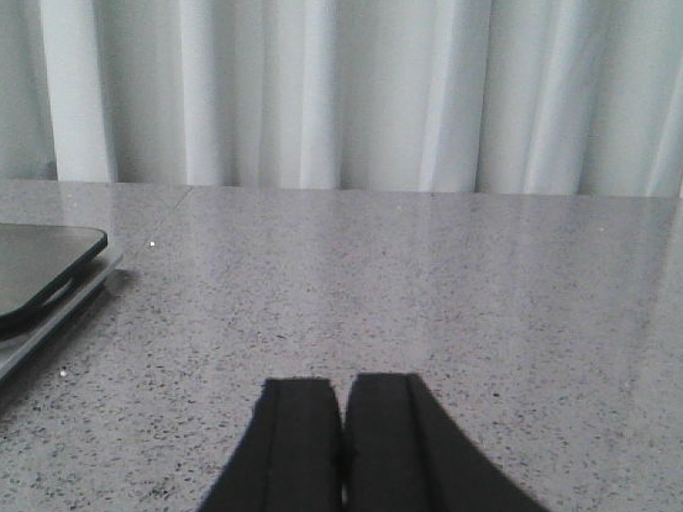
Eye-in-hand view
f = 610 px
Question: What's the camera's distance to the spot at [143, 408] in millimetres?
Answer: 288 millimeters.

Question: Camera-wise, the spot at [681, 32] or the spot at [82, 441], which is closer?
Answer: The spot at [82, 441].

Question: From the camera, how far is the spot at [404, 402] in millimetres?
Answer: 97 millimeters.

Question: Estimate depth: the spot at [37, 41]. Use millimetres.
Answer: 672 millimeters.

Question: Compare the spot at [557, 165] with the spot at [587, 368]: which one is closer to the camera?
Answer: The spot at [587, 368].

